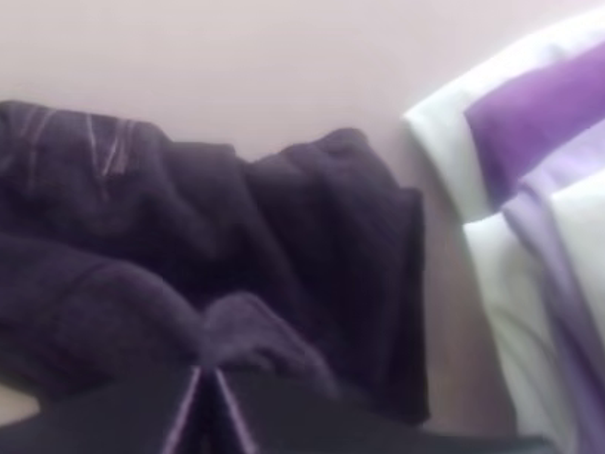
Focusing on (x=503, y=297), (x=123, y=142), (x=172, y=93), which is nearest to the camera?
(x=503, y=297)

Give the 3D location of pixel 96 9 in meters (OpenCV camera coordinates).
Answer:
(-0.108, -0.121, 0.244)

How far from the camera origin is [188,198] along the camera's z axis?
0.611 ft

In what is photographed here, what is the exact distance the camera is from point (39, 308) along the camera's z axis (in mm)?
203

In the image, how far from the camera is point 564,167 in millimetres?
132

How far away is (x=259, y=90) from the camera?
0.240 m

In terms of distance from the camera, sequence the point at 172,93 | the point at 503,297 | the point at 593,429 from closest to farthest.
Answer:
1. the point at 593,429
2. the point at 503,297
3. the point at 172,93

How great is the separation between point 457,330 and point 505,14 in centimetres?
15.8

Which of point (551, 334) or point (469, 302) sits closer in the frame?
point (551, 334)

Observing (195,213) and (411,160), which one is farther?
(411,160)

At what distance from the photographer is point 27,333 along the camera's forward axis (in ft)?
0.685

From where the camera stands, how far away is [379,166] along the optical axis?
0.191 m

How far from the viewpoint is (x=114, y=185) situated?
0.634 feet

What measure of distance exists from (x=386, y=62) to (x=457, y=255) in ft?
0.318

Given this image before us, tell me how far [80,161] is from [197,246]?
0.214ft

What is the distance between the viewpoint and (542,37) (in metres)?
0.218

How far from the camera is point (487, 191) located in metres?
0.209

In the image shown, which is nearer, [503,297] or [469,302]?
[503,297]

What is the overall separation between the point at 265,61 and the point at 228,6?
0.036 metres

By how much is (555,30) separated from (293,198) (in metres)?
0.163

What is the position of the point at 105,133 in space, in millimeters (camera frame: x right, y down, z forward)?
(-83, -40, 202)

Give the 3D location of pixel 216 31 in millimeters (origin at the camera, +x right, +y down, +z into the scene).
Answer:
(-40, -98, 239)

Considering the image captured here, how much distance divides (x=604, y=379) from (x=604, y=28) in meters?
0.168
